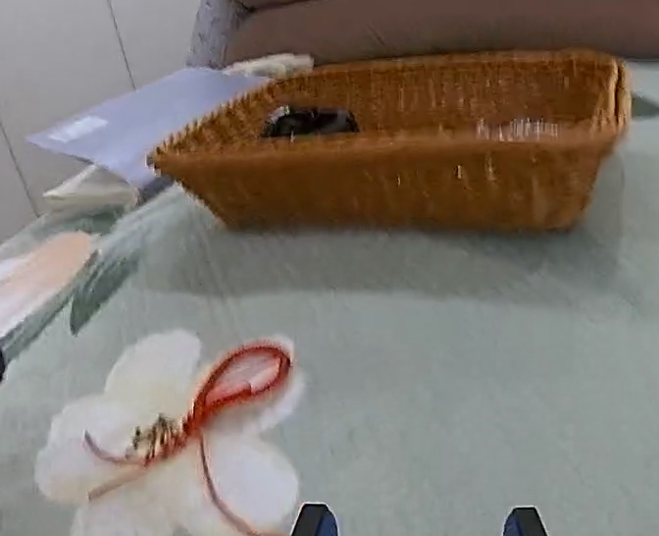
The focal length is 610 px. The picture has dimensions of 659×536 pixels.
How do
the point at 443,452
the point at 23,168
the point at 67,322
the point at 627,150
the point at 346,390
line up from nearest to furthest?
the point at 443,452 → the point at 346,390 → the point at 67,322 → the point at 627,150 → the point at 23,168

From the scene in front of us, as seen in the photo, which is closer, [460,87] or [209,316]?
[209,316]

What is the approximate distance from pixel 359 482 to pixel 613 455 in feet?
0.284

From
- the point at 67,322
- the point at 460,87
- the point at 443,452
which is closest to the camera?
the point at 443,452

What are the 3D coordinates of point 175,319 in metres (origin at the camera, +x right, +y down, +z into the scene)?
(-0.084, 0.026, 0.319)

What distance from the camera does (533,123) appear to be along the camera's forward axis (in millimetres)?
412

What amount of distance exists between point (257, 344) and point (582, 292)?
15.2 centimetres

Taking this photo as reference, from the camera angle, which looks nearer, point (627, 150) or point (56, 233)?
point (627, 150)

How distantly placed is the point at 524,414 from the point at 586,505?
46mm

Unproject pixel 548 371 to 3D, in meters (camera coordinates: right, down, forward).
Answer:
(0.084, 0.038, 0.217)

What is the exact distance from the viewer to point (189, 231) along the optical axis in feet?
1.369

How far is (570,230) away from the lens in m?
0.302

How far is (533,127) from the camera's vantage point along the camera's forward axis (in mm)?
411

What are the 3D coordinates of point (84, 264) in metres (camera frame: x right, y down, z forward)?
(-0.182, -0.008, 0.423)

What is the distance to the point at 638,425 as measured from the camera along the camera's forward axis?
183mm

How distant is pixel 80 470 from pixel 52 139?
0.421 metres

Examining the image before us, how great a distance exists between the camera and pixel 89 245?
0.452 m

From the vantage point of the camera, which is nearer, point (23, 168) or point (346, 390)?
point (346, 390)

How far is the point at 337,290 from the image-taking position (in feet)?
0.992

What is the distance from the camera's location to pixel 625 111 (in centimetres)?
26.8

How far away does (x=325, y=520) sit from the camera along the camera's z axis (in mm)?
103

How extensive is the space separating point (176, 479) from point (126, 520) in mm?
26
